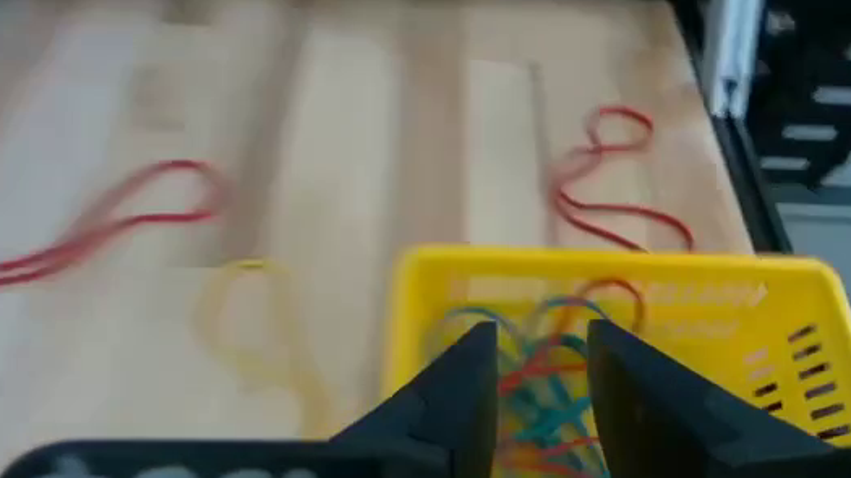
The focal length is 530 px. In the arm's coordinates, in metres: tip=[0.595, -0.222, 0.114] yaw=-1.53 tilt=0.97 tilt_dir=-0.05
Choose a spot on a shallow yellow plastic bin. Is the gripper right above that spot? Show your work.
Shallow yellow plastic bin: pixel (749, 315)
Spot straight below the gripper: (493, 465)
Offset right in the image ≈ 0.093 m
Offset up in the image ≈ 0.047 m
Image right, in the arm's axes = (cos(yaw), sin(yaw)) = (cos(-1.53), sin(-1.53)) = (0.041, -0.999)
Image up, in the arm's axes = (-sin(yaw), cos(yaw)) = (0.999, 0.041)
Move = offset right · image right + offset up · image up = 0.093 · (0.041, -0.999) + 0.047 · (0.999, 0.041) = (0.051, -0.091) m
Goal = tip + move = (0.595, -0.222) + (0.051, -0.091) = (0.646, -0.313) m
Distance to move = √(0.051² + (-0.091)²) = 0.104 m
Lined up (within 0.02 m)? 0.104 ≥ 0.02, so no
